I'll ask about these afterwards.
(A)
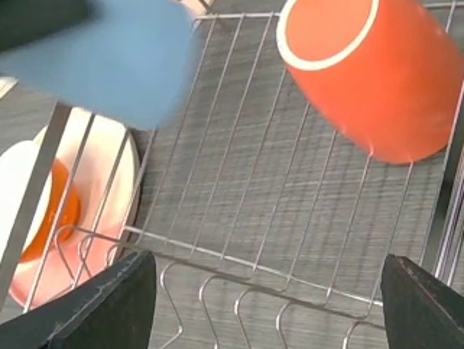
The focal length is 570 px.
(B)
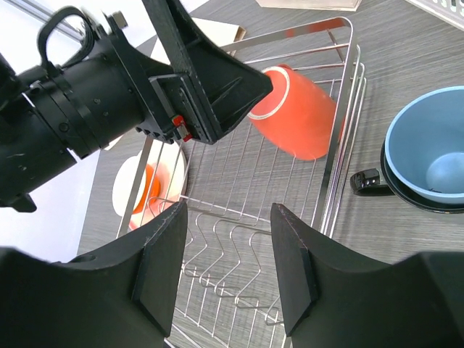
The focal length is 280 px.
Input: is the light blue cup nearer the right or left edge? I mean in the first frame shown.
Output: left
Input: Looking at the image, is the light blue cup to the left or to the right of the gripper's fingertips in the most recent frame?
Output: right
